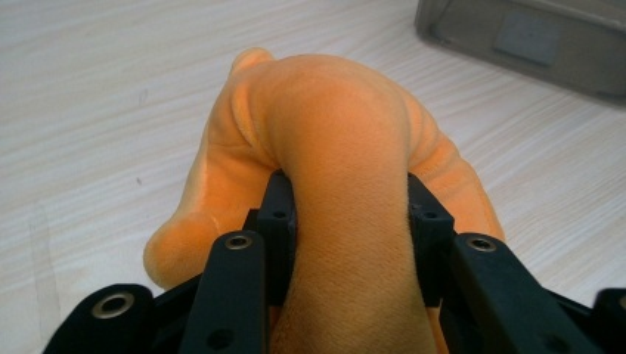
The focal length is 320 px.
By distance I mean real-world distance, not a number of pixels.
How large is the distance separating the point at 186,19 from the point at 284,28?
98 millimetres

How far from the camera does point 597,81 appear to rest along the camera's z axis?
10.61 inches

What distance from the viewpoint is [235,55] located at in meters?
0.284

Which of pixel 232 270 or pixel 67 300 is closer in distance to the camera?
pixel 232 270

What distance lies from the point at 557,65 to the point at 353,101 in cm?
28.5

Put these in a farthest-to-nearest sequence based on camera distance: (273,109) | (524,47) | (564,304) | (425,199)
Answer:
(524,47)
(273,109)
(425,199)
(564,304)

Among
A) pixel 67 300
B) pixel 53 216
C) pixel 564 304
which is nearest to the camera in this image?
pixel 564 304

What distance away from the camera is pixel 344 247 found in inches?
3.11

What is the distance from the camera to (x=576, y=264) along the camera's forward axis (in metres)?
0.185

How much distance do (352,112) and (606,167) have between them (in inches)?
9.16

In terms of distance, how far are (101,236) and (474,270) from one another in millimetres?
205

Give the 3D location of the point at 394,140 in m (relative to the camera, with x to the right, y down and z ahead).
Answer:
(0.024, -0.011, 0.094)

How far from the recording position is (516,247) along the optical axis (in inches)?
7.50

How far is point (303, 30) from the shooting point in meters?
0.305

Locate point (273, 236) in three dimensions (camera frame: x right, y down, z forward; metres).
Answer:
(-0.010, 0.015, 0.079)

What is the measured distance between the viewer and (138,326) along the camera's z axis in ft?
0.179

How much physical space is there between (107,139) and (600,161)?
35.4 cm

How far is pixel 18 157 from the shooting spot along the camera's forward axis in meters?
0.222

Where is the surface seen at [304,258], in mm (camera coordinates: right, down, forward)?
(-2, 20, 80)

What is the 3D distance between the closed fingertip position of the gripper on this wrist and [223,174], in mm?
48

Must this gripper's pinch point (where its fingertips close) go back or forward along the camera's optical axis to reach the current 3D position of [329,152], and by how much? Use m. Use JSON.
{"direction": "back", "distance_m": 0.024}

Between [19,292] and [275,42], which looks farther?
[275,42]

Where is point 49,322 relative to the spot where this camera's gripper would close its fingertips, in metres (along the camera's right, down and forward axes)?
(-0.147, 0.068, 0.052)

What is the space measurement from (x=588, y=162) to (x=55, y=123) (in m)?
0.390

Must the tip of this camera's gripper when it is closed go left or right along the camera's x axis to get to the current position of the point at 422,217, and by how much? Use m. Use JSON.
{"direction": "right", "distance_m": 0.018}

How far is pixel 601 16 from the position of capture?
1.056 feet
